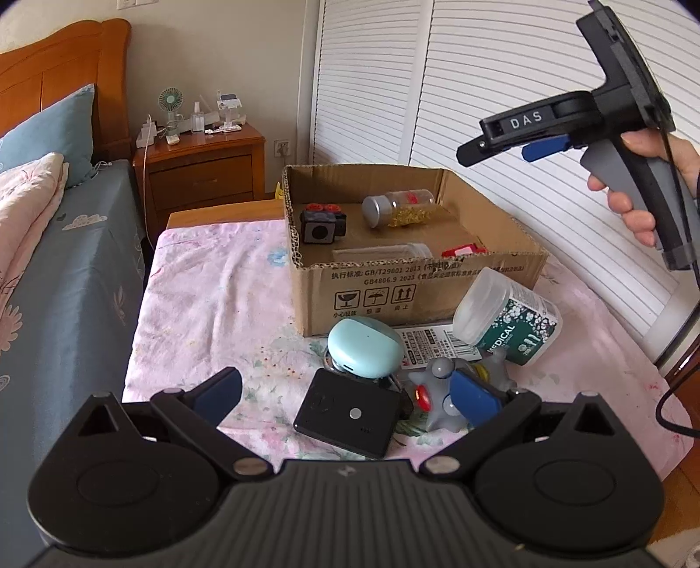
Query: Which of these two is further from the camera: the spot at pixel (x=324, y=119), the spot at pixel (x=528, y=504)?
Result: the spot at pixel (x=324, y=119)
Query: Which of these two is further from the camera: the spot at pixel (x=255, y=140), the spot at pixel (x=572, y=201)?
Result: the spot at pixel (x=255, y=140)
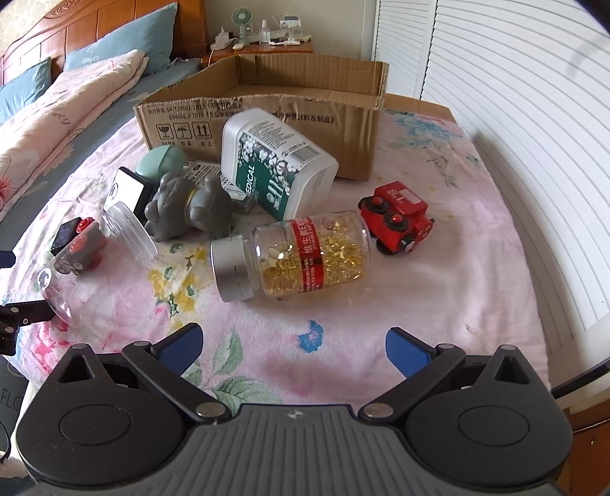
Query: Which of these two is further from the camera: the spot at pixel (x=377, y=126), the spot at pixel (x=113, y=115)?
Result: the spot at pixel (x=113, y=115)
Query: Which of these two is further from the camera: the spot at pixel (x=469, y=68), the spot at pixel (x=496, y=242)?
Result: the spot at pixel (x=469, y=68)
